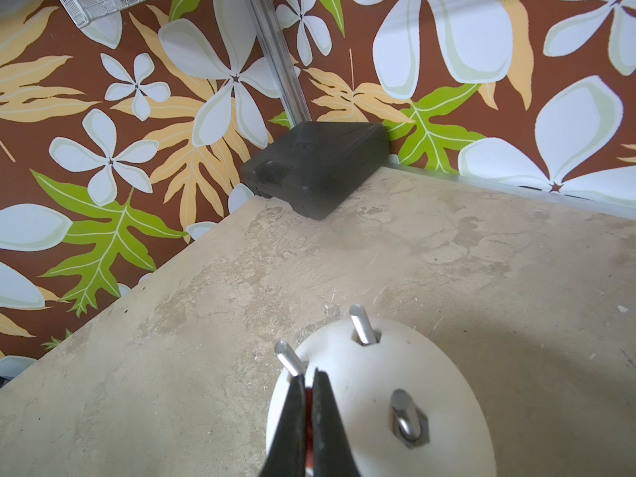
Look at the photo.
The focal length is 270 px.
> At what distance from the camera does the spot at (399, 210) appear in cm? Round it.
In this image, the depth of the spot at (399, 210) is roughly 38 cm.
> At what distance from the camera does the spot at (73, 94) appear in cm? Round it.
In this image, the depth of the spot at (73, 94) is roughly 39 cm.
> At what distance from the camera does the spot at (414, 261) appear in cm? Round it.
In this image, the depth of the spot at (414, 261) is roughly 31 cm.
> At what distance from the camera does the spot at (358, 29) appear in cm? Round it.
In this image, the depth of the spot at (358, 29) is roughly 40 cm.
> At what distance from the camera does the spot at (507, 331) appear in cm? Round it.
In this image, the depth of the spot at (507, 331) is roughly 23 cm.
